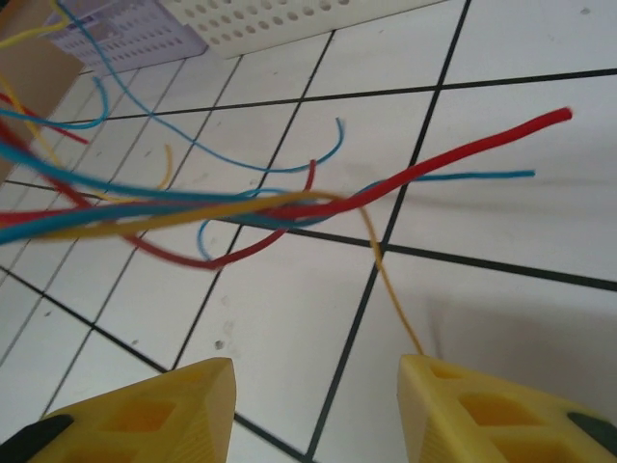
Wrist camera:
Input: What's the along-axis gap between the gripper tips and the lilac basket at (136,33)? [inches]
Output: ~14.9 in.
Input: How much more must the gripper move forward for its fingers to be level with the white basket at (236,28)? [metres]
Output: ~0.291 m.
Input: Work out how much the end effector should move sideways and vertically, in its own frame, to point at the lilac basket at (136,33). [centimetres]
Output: Left by 18.4 cm; up by 8.6 cm.
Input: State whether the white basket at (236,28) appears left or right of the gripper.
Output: Left.
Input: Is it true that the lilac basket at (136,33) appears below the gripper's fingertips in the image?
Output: No.
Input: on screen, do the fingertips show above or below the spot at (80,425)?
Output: Above.
